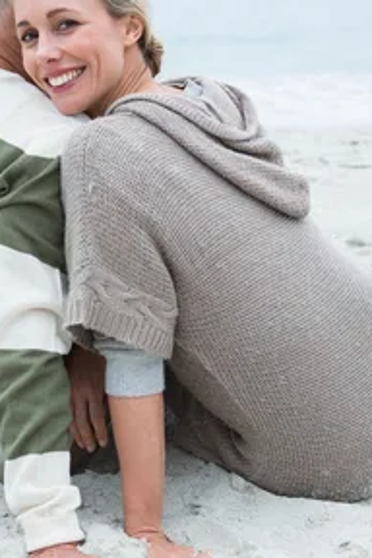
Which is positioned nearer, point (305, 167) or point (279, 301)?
point (279, 301)

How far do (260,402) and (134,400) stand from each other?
0.85ft

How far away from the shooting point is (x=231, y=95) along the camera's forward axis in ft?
8.67

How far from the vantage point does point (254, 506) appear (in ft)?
8.22

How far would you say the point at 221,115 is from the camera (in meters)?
2.48

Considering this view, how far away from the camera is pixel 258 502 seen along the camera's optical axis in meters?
2.52

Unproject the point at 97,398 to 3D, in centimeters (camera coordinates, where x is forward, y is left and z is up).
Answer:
(252, 18, -25)

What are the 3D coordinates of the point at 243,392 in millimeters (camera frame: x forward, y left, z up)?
(2400, -112, -223)

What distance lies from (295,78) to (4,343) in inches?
524

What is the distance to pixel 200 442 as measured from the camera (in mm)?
2634

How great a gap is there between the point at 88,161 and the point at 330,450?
77 cm

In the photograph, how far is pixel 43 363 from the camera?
2.33 m

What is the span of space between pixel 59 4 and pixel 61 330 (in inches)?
24.9

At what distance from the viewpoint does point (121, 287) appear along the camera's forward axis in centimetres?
226

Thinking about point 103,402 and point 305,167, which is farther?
point 305,167

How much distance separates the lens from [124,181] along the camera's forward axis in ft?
7.40

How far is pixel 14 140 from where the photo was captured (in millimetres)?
2407

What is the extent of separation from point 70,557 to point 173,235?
62cm

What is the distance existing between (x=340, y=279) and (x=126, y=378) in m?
0.50

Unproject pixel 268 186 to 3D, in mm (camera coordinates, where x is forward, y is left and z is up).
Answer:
(2414, -162, 181)
